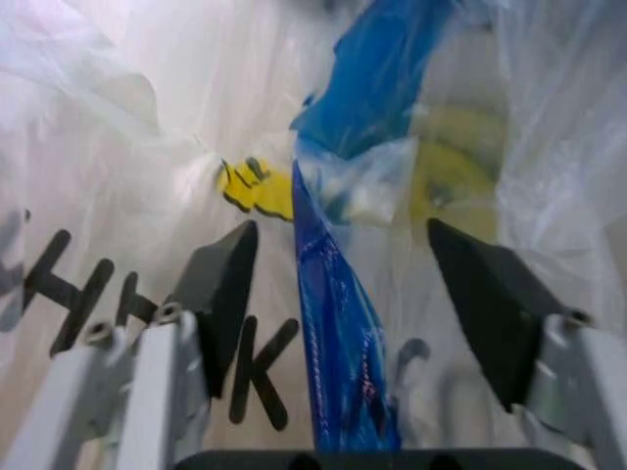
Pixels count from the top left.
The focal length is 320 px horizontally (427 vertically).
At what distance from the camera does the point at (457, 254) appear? around 113 mm
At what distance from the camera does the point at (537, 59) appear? around 129 mm
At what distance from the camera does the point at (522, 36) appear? around 128 mm
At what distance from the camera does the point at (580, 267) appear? around 152 mm
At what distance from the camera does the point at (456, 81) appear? around 143 mm
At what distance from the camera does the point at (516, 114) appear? around 142 mm
